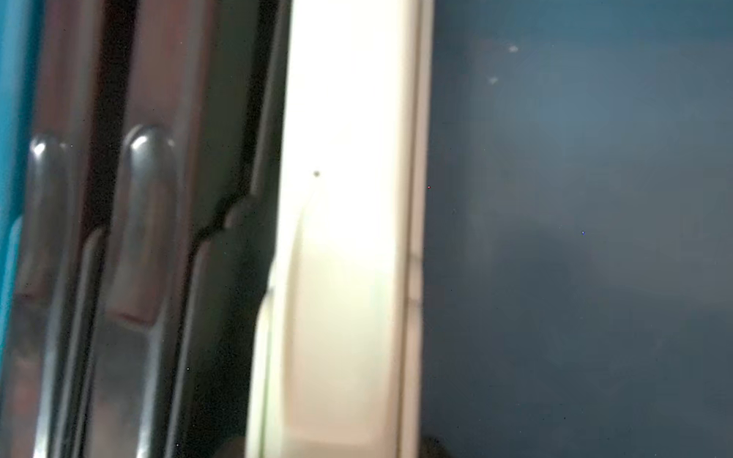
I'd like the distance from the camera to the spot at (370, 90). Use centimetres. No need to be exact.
Maybe 8 centimeters.
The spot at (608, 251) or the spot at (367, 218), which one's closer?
The nearer one is the spot at (367, 218).
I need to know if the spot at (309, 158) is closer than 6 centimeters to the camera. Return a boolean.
false
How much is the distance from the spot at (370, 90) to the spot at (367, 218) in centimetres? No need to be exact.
Close to 2 centimeters.
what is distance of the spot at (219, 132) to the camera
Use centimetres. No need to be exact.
The depth is 10 centimeters.
